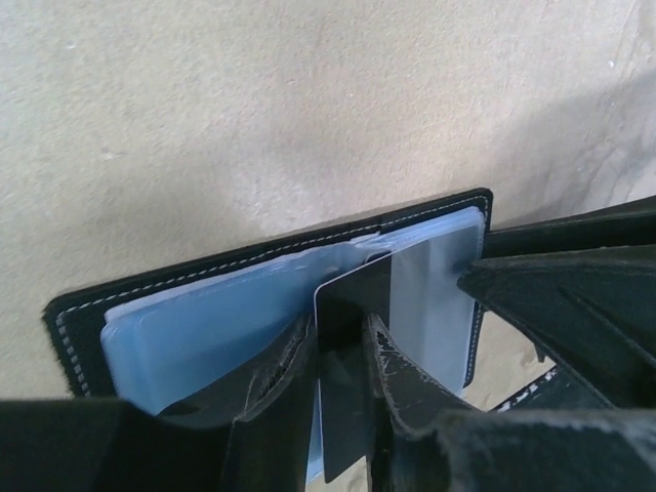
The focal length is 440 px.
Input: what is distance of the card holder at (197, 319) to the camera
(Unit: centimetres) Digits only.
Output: 13.0
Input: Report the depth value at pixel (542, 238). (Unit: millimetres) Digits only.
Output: 164
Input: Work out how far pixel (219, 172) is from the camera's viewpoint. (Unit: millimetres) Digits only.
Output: 124
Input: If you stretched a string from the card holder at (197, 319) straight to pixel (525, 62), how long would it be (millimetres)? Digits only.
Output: 151
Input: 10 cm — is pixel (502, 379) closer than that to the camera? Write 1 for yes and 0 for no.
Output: 0
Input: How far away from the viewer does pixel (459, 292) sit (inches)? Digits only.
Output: 7.1
